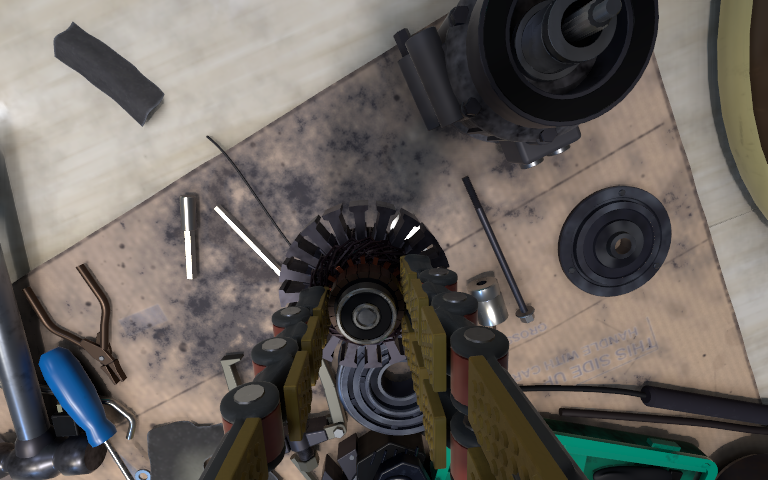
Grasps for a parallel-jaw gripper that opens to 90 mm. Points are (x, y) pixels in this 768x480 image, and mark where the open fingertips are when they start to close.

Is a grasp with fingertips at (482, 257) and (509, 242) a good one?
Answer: Yes

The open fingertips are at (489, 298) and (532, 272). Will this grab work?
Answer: No

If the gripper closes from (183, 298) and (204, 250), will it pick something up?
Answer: No

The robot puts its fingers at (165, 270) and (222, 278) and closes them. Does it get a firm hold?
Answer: Yes

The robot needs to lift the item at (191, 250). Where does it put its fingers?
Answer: [[174, 235], [210, 238]]

